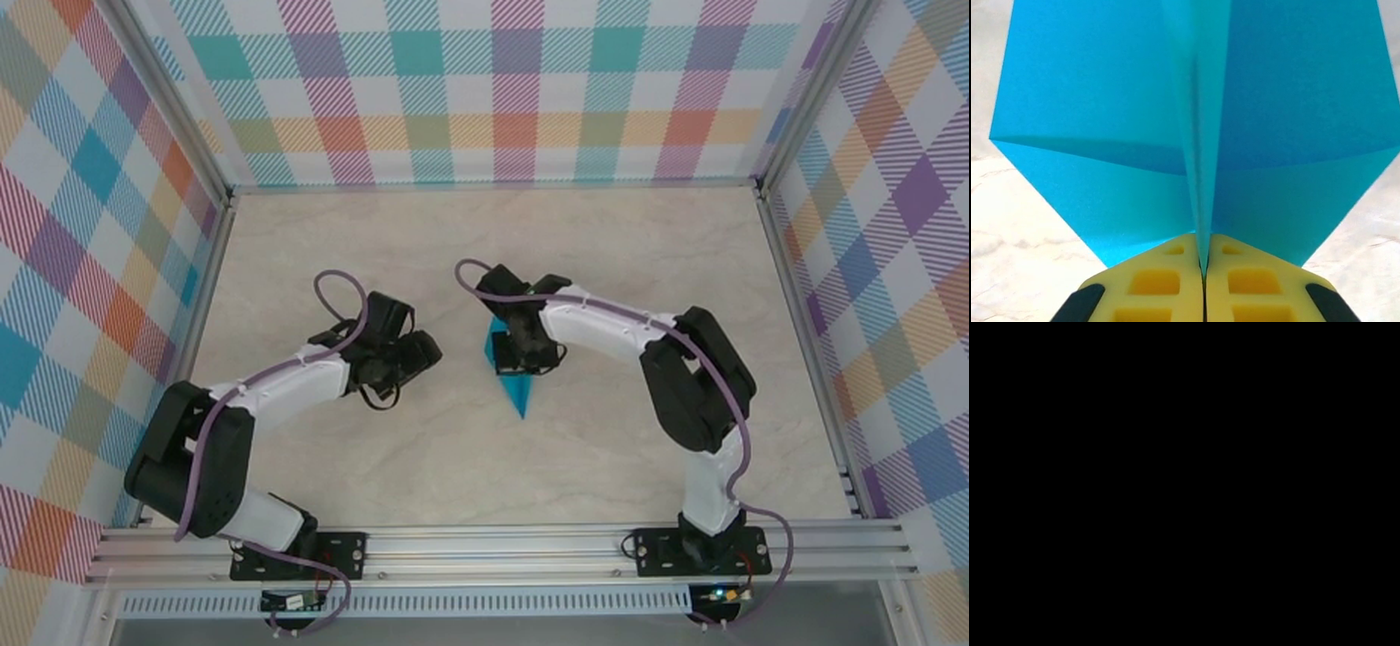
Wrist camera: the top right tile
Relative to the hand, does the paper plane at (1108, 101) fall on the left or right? Left
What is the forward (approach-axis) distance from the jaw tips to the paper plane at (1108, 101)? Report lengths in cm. 1.8 cm
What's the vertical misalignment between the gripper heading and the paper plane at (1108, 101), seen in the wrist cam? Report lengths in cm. 4.1 cm up
